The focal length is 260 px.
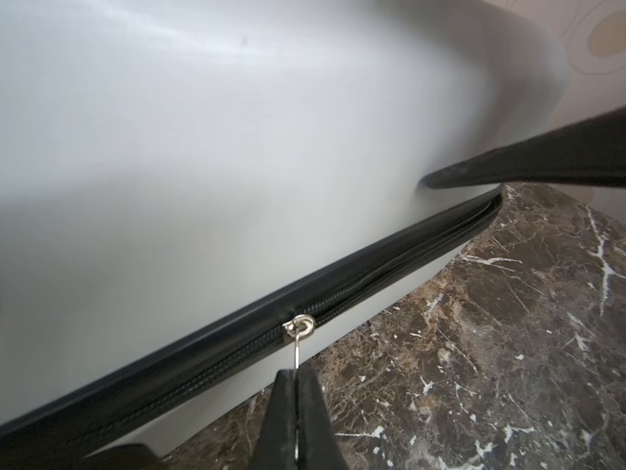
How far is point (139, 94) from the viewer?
4.5 centimetres

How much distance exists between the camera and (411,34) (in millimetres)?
72

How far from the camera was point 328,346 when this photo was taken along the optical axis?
0.744ft

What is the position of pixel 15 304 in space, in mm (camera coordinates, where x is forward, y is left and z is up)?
(49, 60, -13)

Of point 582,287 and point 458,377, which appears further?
point 582,287

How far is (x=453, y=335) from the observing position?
0.262m

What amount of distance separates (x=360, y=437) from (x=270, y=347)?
0.469 ft

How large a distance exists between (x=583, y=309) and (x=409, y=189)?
14.02 inches

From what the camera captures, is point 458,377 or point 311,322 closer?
point 311,322

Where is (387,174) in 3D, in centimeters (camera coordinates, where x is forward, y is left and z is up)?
(9.2, -2.5, 1.9)

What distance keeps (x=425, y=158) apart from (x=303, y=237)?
5.5 centimetres

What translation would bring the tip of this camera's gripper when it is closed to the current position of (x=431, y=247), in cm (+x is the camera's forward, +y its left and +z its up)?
(5.1, -7.0, 4.4)

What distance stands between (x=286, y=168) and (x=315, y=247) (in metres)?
0.031

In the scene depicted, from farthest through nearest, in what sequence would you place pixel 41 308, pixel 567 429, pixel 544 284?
pixel 544 284
pixel 567 429
pixel 41 308

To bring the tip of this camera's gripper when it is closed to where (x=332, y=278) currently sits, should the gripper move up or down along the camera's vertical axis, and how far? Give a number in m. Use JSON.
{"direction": "up", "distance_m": 0.035}

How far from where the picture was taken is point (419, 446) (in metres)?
0.194

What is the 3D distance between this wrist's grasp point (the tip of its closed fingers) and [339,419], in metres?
0.127

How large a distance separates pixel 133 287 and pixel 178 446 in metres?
0.157

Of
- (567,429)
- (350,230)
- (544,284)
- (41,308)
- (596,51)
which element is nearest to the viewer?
(41,308)

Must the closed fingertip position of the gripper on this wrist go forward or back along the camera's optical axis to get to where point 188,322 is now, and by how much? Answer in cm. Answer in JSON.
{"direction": "back", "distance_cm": 1.8}

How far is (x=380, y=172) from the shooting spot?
0.294ft

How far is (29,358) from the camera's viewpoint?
0.056 m

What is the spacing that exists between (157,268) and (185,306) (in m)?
0.017

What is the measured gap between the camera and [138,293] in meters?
0.063

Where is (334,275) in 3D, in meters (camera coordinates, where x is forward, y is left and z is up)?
(0.101, -0.008, -0.014)

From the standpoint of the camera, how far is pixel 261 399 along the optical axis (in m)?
0.190
